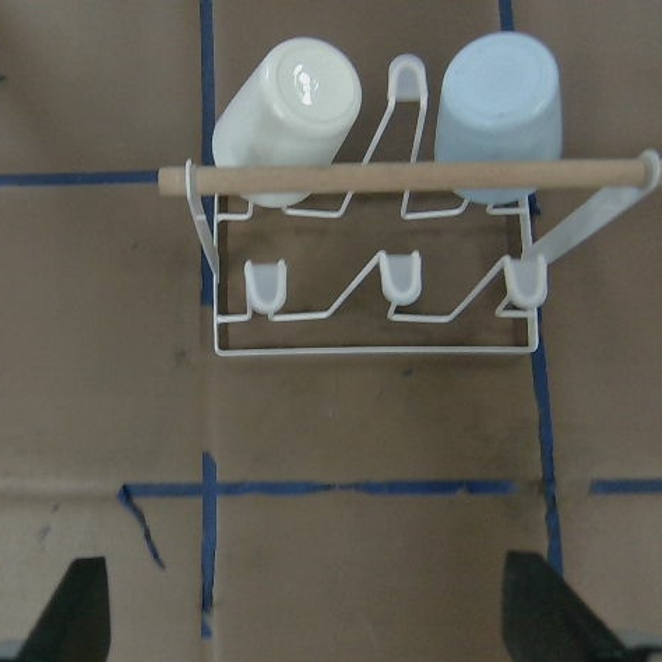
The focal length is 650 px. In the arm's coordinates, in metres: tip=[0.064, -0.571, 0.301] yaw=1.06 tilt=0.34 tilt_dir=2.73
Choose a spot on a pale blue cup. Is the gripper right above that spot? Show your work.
Pale blue cup: at (499, 112)
Spot straight below the gripper: (292, 514)
Gap right in the picture ≈ 0.117 m
Gap up in the picture ≈ 0.211 m
Picture right, in the arm's axes = (cos(yaw), sin(yaw)) = (cos(1.06), sin(1.06)) = (0.489, 0.872)
Picture up, in the arm's axes = (-sin(yaw), cos(yaw)) = (-0.872, 0.489)
Move = gap right * picture right + gap up * picture up = 0.117 * (0.489, 0.872) + 0.211 * (-0.872, 0.489) = (-0.127, 0.205) m
Target = tip + move = (0.064, -0.571) + (-0.127, 0.205) = (-0.063, -0.366) m
Length of the move = sqrt((-0.127)^2 + 0.205^2) = 0.241 m
Lined up (within 0.02 m)? 0.241 >= 0.02, so no
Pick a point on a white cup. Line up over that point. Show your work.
White cup: at (287, 105)
Spot straight below the gripper: (292, 514)
Gap right in the picture ≈ 0.004 m
Gap up in the picture ≈ 0.211 m
Picture right, in the arm's axes = (cos(yaw), sin(yaw)) = (cos(1.06), sin(1.06)) = (0.489, 0.872)
Picture up, in the arm's axes = (-sin(yaw), cos(yaw)) = (-0.872, 0.489)
Move = gap right * picture right + gap up * picture up = 0.004 * (0.489, 0.872) + 0.211 * (-0.872, 0.489) = (-0.182, 0.107) m
Target = tip + move = (0.064, -0.571) + (-0.182, 0.107) = (-0.118, -0.464) m
Length of the move = sqrt((-0.182)^2 + 0.107^2) = 0.211 m
Lined up already (within 0.02 m)? 0.211 >= 0.02, so no
